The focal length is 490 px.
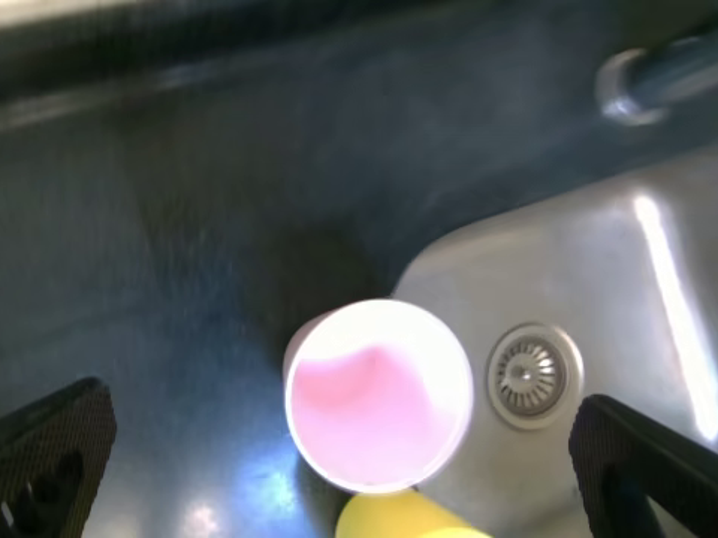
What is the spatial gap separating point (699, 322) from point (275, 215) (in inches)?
12.24

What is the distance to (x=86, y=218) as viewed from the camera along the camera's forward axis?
0.743 ft

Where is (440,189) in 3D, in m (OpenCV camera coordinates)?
(0.048, -0.048, 0.295)

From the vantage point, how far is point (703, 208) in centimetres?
37.1

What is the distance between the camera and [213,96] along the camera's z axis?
0.819 feet

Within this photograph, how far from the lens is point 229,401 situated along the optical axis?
0.25m

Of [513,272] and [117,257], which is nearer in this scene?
[117,257]

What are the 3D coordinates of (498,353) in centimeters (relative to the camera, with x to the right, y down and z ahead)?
(8.5, 5.2, 30.7)

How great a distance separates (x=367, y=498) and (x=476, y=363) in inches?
4.09

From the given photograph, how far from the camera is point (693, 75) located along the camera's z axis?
286 mm

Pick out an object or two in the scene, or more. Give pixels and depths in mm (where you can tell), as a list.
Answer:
- pink cup [376,395]
- dark tabletop [74,224]: 225 mm
- sink [627,299]: 343 mm

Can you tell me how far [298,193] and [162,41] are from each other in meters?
0.10

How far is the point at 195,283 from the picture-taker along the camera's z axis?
9.62 inches

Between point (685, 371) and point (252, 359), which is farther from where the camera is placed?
point (685, 371)

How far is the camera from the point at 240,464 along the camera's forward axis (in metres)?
0.25

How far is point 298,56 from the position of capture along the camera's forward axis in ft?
0.87

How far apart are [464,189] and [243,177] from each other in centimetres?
13.4

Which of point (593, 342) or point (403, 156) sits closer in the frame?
point (403, 156)
